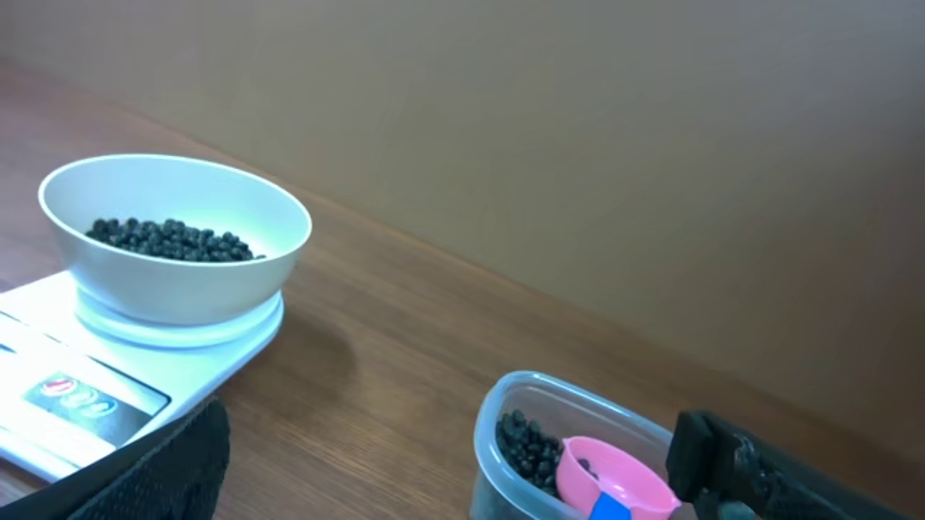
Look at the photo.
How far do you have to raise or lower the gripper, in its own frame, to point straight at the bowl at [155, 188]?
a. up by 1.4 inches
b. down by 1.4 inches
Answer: b
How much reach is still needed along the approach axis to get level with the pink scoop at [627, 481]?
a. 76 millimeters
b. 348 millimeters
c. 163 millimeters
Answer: c
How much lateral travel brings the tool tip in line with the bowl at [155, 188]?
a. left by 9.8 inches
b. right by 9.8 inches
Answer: a
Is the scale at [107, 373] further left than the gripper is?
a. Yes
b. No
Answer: a
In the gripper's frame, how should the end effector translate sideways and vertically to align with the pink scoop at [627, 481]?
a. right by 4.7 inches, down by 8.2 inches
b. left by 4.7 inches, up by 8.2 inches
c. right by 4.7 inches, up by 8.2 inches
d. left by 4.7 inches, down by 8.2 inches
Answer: a
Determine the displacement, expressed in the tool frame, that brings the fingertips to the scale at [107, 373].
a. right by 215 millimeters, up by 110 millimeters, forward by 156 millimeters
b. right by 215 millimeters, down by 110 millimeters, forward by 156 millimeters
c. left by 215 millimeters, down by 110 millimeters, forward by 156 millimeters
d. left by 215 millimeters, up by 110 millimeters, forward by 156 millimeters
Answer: c
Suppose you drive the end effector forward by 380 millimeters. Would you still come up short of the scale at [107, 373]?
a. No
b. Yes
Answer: a
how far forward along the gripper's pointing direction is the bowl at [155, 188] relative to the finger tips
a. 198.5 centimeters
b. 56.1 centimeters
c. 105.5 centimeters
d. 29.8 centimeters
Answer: d
